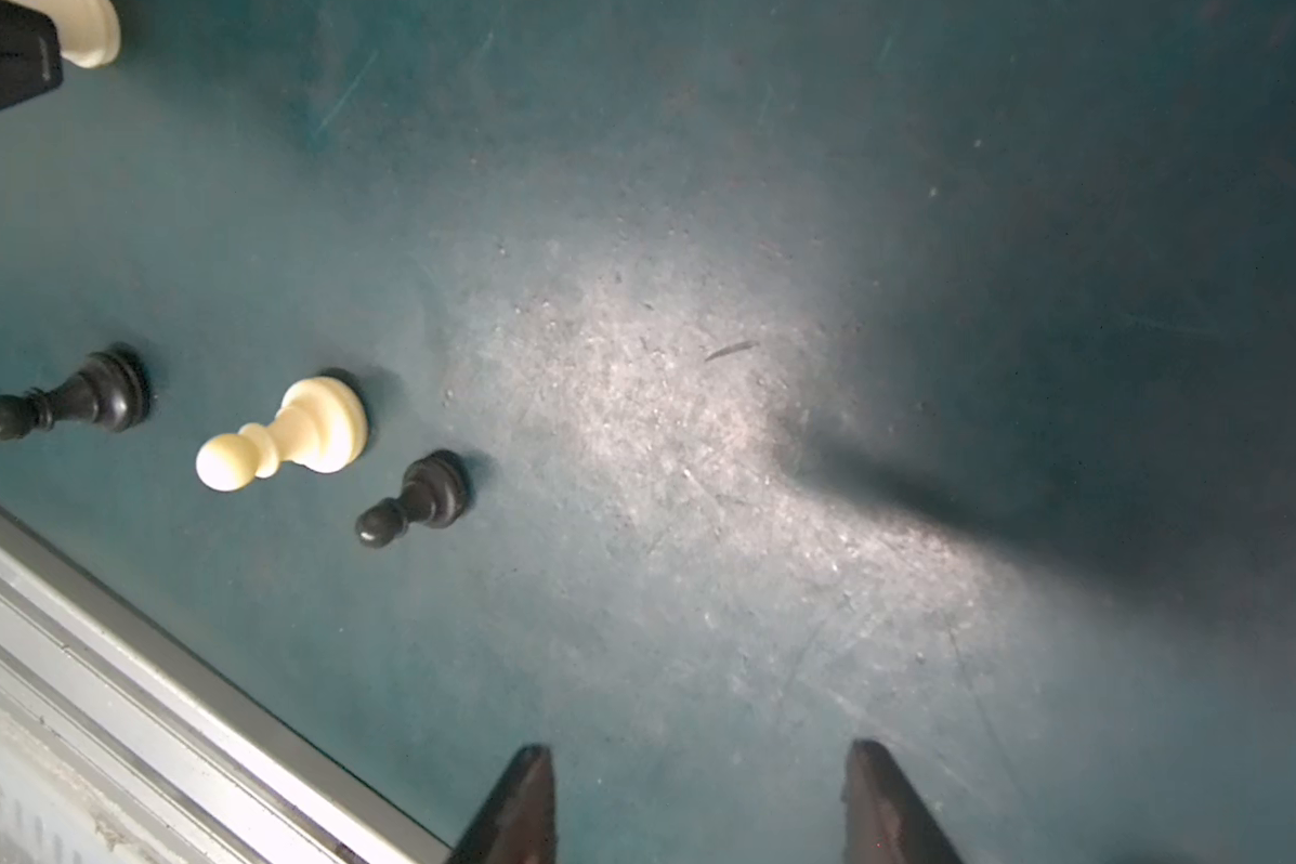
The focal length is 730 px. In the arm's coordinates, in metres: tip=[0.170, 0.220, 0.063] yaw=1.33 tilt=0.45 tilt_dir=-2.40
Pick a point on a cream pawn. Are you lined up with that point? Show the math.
Cream pawn: pixel (288, 435)
Spot straight below the gripper: (782, 591)
Offset right in the picture: about -0.111 m
Offset up in the picture: about 0.022 m
Picture right, in the arm's axes = (cos(yaw), sin(yaw)) = (cos(1.33), sin(1.33)) = (0.238, 0.971)
Picture up, in the arm's axes = (-sin(yaw), cos(yaw)) = (-0.971, 0.238)
Move = offset right * picture right + offset up * picture up = -0.111 * (0.238, 0.971) + 0.022 * (-0.971, 0.238) = (-0.048, -0.103) m
Target = tip + move = (0.170, 0.220) + (-0.048, -0.103) = (0.122, 0.117) m
Length of the move = sqrt((-0.048)^2 + (-0.103)^2) = 0.114 m
Lined up (within 0.02 m)? 0.114 >= 0.02, so no
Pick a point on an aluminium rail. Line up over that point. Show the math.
Aluminium rail: pixel (130, 642)
Spot straight below the gripper: (782, 591)
Offset right in the picture: about -0.212 m
Offset up in the picture: about -0.058 m
Picture right, in the arm's axes = (cos(yaw), sin(yaw)) = (cos(1.33), sin(1.33)) = (0.238, 0.971)
Picture up, in the arm's axes = (-sin(yaw), cos(yaw)) = (-0.971, 0.238)
Move = offset right * picture right + offset up * picture up = -0.212 * (0.238, 0.971) + (-0.058) * (-0.971, 0.238) = (0.006, -0.220) m
Target = tip + move = (0.170, 0.220) + (0.006, -0.220) = (0.176, 0.000) m
Length of the move = sqrt(0.006^2 + (-0.220)^2) = 0.220 m
Lined up already (within 0.02 m)? 0.220 >= 0.02, so no
